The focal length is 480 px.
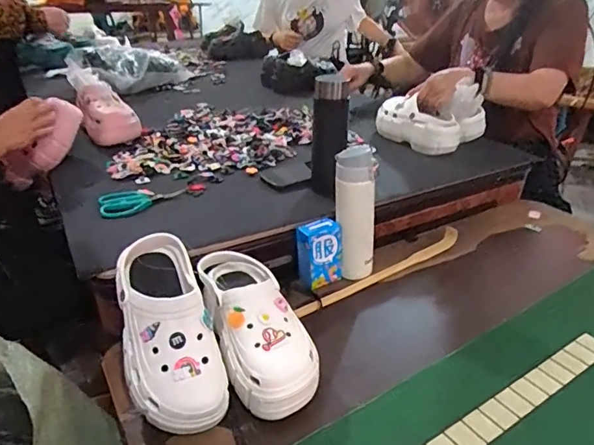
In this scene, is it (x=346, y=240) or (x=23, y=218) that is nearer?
(x=346, y=240)

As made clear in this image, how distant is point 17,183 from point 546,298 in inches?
42.17

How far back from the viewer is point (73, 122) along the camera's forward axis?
94.9 cm

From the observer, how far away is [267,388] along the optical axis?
21.57 inches

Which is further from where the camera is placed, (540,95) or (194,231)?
(540,95)

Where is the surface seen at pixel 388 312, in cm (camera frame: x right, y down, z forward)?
(14.5, 14.3, 75.4)

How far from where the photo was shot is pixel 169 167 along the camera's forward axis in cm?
98.4

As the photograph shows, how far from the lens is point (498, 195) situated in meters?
1.045

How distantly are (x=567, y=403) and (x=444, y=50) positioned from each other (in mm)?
1204

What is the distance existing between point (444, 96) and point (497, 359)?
64.5cm

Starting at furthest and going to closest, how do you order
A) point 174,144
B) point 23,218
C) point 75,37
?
point 75,37, point 174,144, point 23,218

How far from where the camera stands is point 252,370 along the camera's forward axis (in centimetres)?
56.1

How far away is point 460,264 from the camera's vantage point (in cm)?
88.5

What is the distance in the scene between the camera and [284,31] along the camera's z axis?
2.035 metres

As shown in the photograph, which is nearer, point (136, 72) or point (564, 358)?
point (564, 358)

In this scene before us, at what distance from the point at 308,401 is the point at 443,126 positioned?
0.703 meters

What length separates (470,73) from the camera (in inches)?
42.86

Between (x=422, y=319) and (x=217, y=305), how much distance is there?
31.6cm

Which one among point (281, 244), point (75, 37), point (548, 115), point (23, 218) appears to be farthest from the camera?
point (75, 37)

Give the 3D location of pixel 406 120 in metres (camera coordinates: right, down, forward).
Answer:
(0.253, -0.236, 1.097)

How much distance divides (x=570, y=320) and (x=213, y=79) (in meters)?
1.389

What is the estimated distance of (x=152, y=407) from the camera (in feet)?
1.734

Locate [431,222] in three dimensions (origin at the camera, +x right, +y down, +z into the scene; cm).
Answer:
(27.5, -0.1, 97.5)
